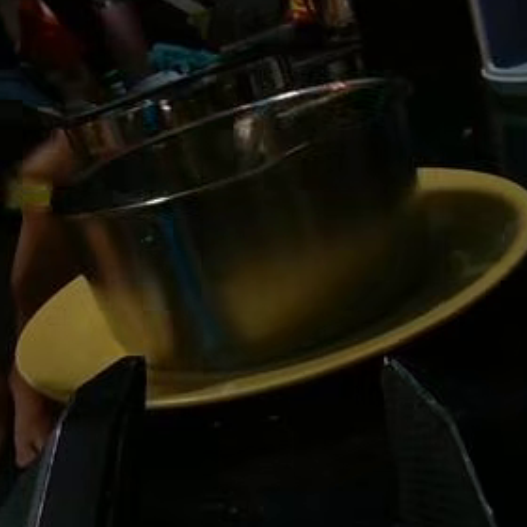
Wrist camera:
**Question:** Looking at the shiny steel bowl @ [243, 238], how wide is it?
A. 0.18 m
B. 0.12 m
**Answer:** B.

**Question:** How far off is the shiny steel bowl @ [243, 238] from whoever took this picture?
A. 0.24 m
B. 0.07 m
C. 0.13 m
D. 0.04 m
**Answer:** A.

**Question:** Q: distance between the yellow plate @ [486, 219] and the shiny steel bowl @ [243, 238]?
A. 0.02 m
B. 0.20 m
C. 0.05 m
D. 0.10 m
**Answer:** D.

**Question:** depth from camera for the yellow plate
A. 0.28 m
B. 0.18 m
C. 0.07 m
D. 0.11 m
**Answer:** A.

